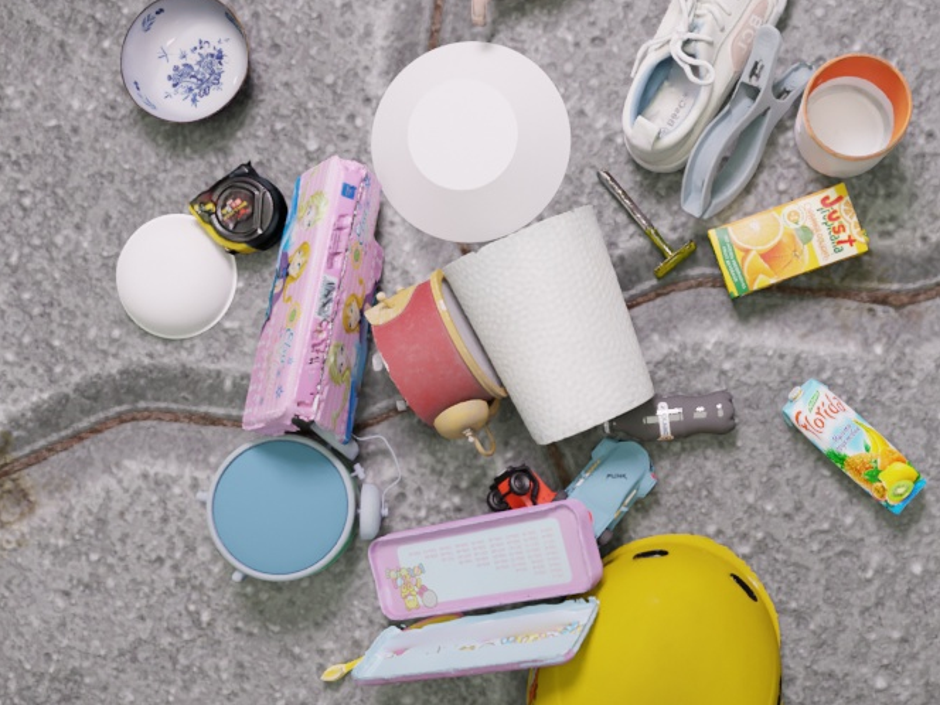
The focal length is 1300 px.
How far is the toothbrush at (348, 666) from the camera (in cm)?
110.7
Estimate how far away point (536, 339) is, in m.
0.982
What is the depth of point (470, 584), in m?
1.008
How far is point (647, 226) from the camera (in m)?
1.081
